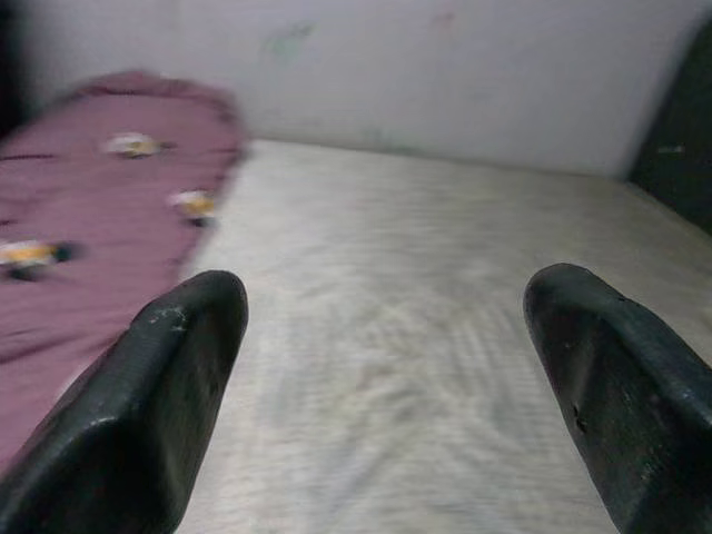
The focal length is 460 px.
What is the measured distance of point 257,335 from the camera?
2.037 ft

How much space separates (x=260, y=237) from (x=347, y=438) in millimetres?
451

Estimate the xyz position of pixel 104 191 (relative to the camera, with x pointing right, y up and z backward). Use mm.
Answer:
(-481, 144, -857)

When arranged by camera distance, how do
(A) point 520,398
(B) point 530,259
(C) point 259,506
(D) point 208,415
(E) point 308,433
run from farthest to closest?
(B) point 530,259 → (A) point 520,398 → (E) point 308,433 → (C) point 259,506 → (D) point 208,415

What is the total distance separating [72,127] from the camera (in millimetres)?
1012

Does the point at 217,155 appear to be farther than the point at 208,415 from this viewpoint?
Yes

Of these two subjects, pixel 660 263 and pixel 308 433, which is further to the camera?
pixel 660 263

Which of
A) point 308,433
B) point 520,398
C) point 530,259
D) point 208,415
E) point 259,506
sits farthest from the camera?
point 530,259

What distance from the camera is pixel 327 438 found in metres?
0.499

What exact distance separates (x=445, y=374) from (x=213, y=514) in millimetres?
327

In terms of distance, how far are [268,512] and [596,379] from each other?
42.3cm

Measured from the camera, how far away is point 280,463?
1.529 feet

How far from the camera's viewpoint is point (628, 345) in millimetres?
68

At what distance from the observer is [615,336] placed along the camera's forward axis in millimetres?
70

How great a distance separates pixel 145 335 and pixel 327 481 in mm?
439

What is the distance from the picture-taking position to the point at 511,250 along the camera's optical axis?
3.039 feet

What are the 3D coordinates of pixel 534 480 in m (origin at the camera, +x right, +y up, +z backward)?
(0.191, -0.229, -0.489)

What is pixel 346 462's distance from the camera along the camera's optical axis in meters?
0.478

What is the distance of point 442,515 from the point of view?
443 millimetres

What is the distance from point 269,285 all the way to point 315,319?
10.7cm

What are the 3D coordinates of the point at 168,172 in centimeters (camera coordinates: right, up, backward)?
(-39.4, 19.8, -94.4)

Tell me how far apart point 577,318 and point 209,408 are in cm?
6.8

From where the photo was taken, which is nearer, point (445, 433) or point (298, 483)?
point (298, 483)
